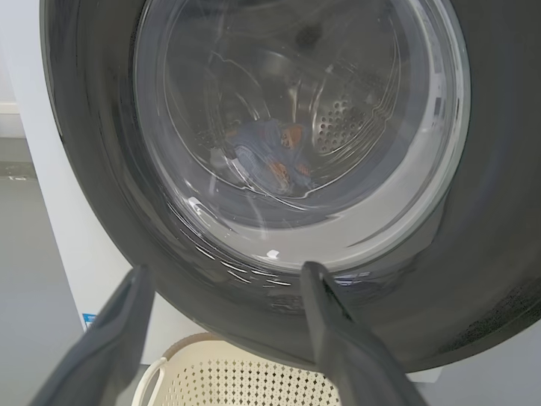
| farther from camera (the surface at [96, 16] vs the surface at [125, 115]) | the surface at [125, 115] |
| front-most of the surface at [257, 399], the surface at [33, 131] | the surface at [33, 131] |
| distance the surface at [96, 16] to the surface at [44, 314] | 0.585 metres |
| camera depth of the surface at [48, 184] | 0.404 metres |
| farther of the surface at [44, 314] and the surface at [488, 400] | the surface at [44, 314] |
